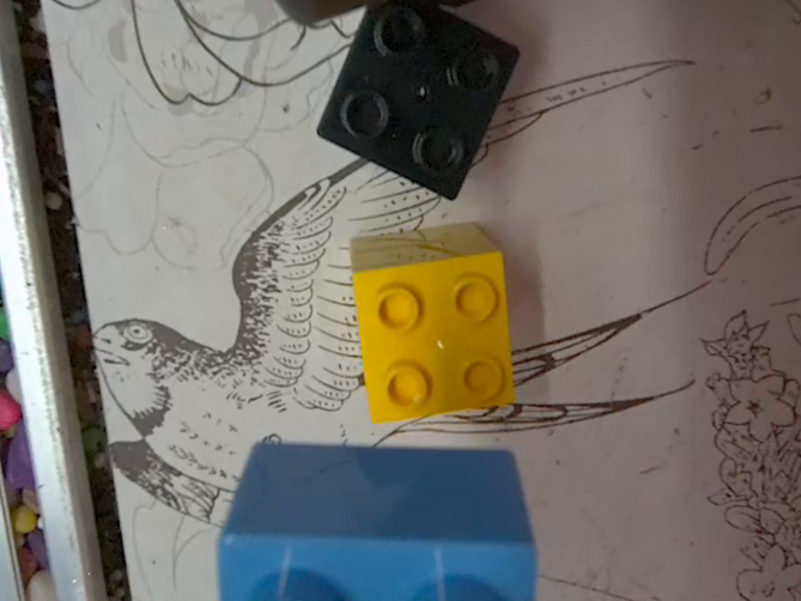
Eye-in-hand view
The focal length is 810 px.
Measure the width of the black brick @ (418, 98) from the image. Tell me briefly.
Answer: Somewhere near 3.2 cm.
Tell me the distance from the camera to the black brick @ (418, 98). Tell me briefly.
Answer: The black brick @ (418, 98) sits about 16.4 cm away.
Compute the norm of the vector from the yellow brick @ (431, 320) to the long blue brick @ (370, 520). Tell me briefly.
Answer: It comes to 9.2 cm.
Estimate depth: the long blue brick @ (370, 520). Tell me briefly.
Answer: It's roughly 8.1 cm from the lens.
